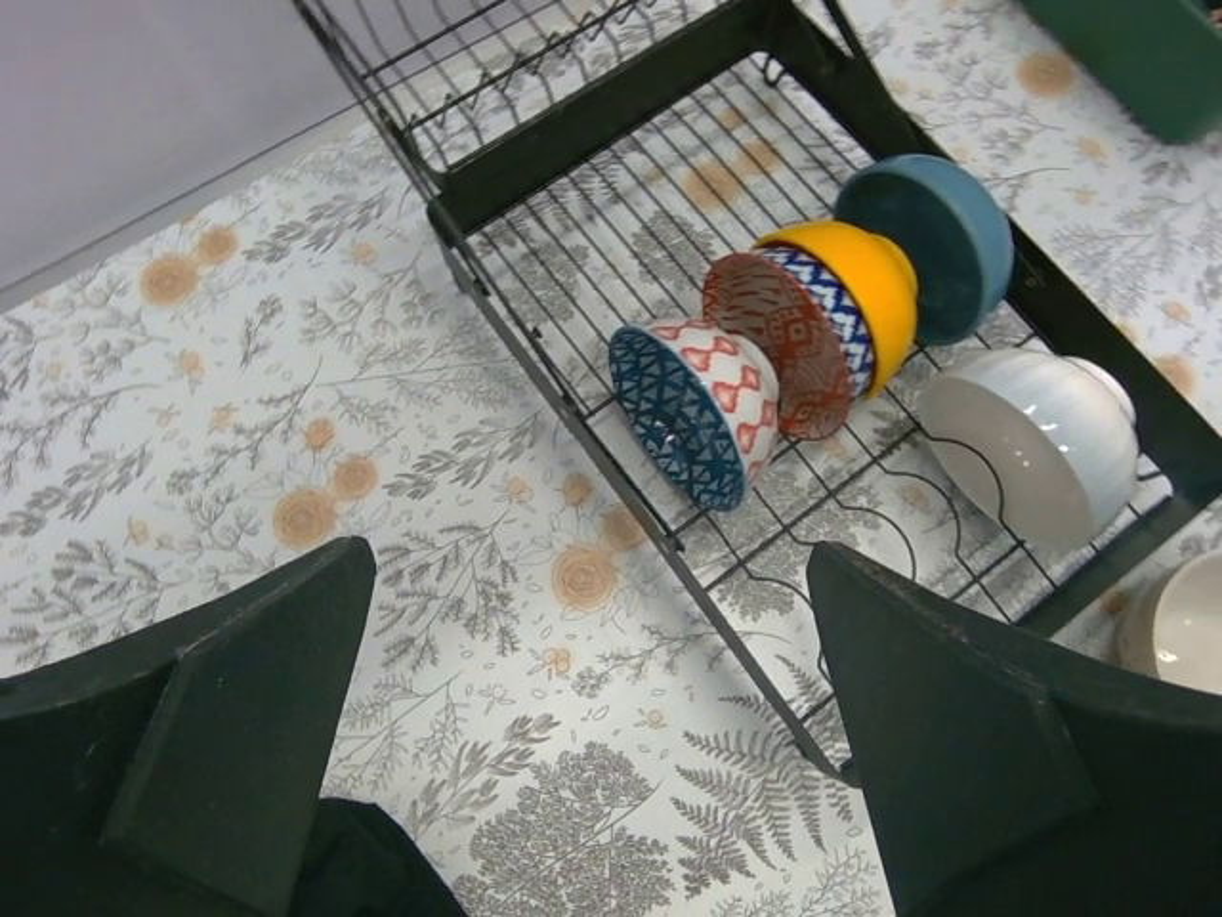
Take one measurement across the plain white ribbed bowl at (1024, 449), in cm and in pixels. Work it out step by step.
True size ≈ 10.4 cm
Edge pixels: (962, 360), (1116, 514)
Size in the image = √((1116 - 962)² + (514 - 360)²) = 218 px
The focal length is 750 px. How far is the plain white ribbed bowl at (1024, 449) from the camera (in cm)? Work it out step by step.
Distance = focal length · true size / size in the image = 750 · 10.4 / 218 = 35.8 cm
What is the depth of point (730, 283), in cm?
42.7
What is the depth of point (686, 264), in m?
0.512
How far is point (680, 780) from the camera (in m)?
0.433
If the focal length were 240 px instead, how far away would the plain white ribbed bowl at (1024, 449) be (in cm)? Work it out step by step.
Distance = focal length · true size / size in the image = 240 · 10.4 / 218 = 11.4 cm
